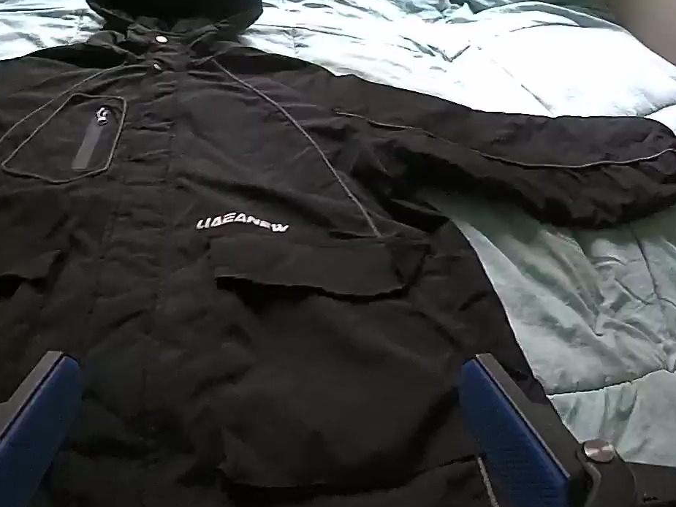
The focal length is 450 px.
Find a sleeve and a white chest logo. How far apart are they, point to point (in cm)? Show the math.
Sleeve: pixel (574, 170), depth ≈ 45.9 cm
White chest logo: pixel (232, 216), depth ≈ 35.5 cm
Difference in the image plane ≈ 40.2 cm
Depth difference = 45.9 - 35.5 = 10.4 cm
Total distance = √(difference in the image plane² + depth difference²) = √(40.2² + 10.4²) = 41.5 cm
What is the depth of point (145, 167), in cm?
40.4
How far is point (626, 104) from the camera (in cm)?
49.8
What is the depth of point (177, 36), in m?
0.60
